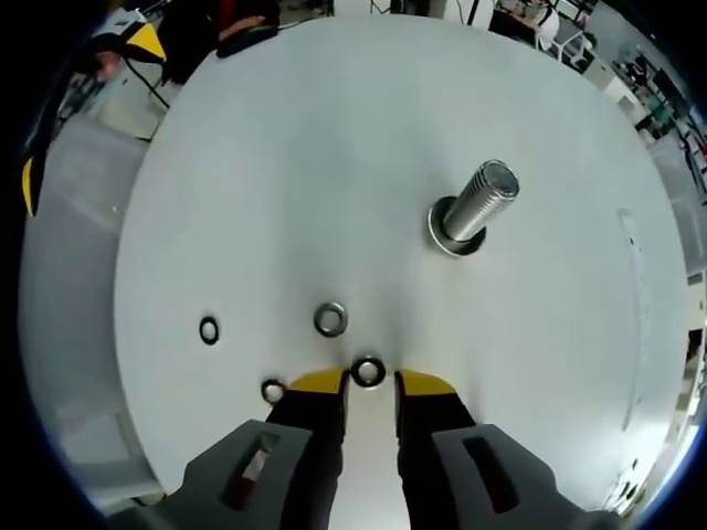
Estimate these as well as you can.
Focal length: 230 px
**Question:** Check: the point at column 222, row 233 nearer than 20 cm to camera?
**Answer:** Yes.

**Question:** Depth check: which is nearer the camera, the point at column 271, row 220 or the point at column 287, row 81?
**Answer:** point at column 271, row 220

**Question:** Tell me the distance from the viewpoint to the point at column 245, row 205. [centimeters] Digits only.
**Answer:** 14.4

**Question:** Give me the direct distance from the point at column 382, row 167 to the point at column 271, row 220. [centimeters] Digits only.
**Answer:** 8.2

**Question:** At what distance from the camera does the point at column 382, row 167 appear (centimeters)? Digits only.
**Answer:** 14.7

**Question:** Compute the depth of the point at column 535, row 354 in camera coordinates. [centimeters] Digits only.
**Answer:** 11.9

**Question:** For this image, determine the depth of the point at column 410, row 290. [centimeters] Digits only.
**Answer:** 13.0

